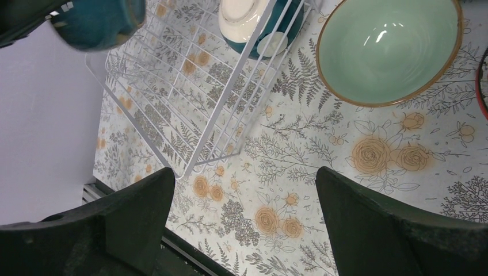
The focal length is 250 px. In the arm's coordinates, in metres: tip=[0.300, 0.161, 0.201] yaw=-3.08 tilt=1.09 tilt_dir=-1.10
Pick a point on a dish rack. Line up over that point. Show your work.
Dish rack: pixel (189, 88)
Spot straight below the gripper: (345, 165)
Offset right in the image ~ -0.290 m
Offset up in the image ~ 0.146 m
Image right, in the arm's axes = (cos(yaw), sin(yaw)) = (cos(-3.08), sin(-3.08)) = (-0.998, -0.062)
Image up, in the arm's axes = (-sin(yaw), cos(yaw)) = (0.062, -0.998)
Move = offset right * image right + offset up * image up = -0.290 * (-0.998, -0.062) + 0.146 * (0.062, -0.998) = (0.298, -0.128) m
Target = tip + move = (0.300, 0.161) + (0.298, -0.128) = (0.598, 0.033) m
Distance to move = sqrt(0.298**2 + (-0.128)**2) = 0.324 m
Lined up to begin with (within 0.02 m)? 0.324 >= 0.02, so no
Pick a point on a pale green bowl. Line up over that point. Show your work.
Pale green bowl: pixel (388, 44)
Spot straight below the gripper: (345, 165)
Offset right in the image ~ 0.055 m
Offset up in the image ~ 0.132 m
Image right, in the arm's axes = (cos(yaw), sin(yaw)) = (cos(-3.08), sin(-3.08)) = (-0.998, -0.062)
Image up, in the arm's axes = (-sin(yaw), cos(yaw)) = (0.062, -0.998)
Move = offset right * image right + offset up * image up = 0.055 * (-0.998, -0.062) + 0.132 * (0.062, -0.998) = (-0.047, -0.135) m
Target = tip + move = (0.300, 0.161) + (-0.047, -0.135) = (0.253, 0.026) m
Distance to move = sqrt((-0.047)**2 + (-0.135)**2) = 0.143 m
Lined up to begin with (within 0.02 m)? 0.143 >= 0.02, so no
